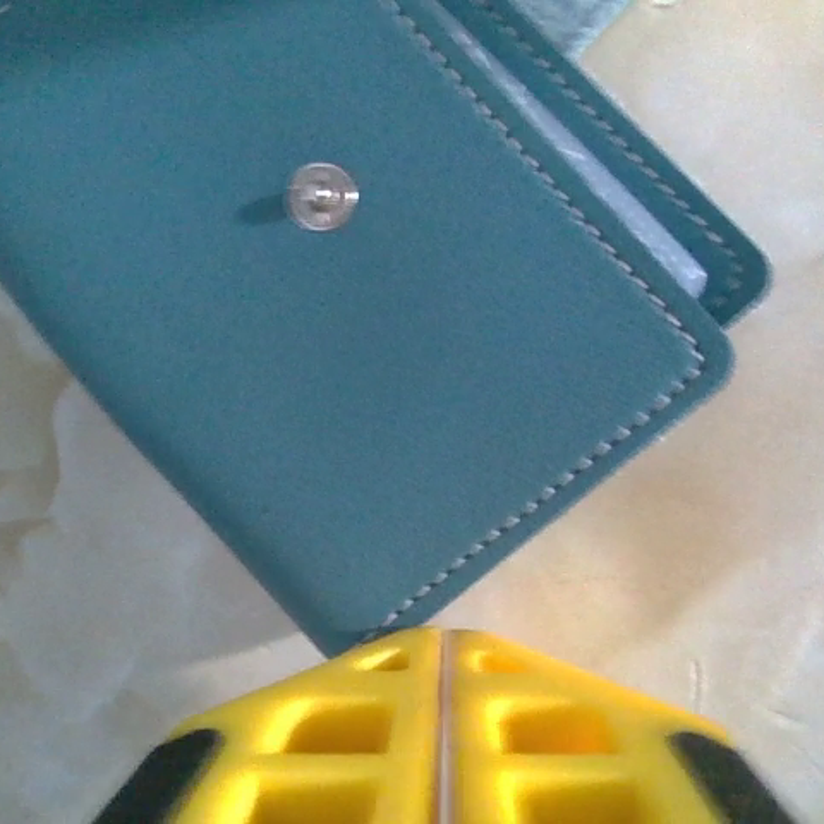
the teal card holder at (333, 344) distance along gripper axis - 1.6 centimeters.
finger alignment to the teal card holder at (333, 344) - 1.5 centimeters to the left, 4.1 centimeters up.
